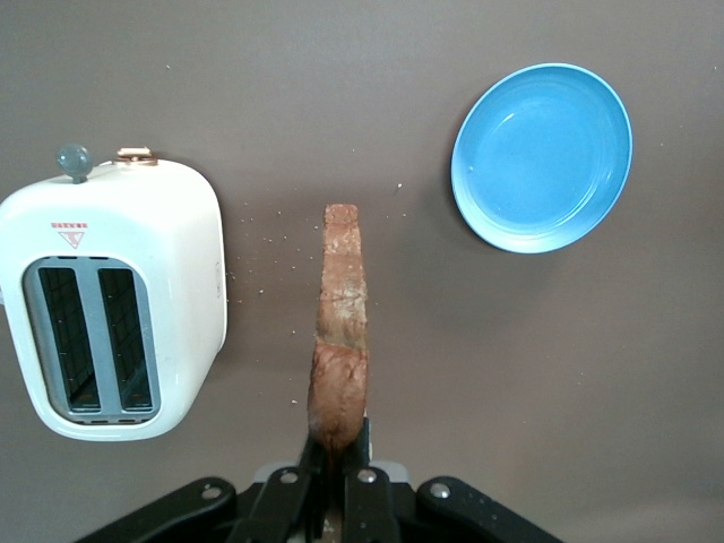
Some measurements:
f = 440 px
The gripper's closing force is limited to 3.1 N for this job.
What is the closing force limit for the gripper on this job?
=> 3.1 N
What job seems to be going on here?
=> A gripper is moving a slice of bread, perhaps to or from the toaster.
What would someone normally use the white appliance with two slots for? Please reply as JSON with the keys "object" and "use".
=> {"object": "toaster", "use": "toasting slices of bread"}
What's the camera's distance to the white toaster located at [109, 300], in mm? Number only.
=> 339
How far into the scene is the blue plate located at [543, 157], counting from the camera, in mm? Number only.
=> 482
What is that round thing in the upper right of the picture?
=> A blue plate
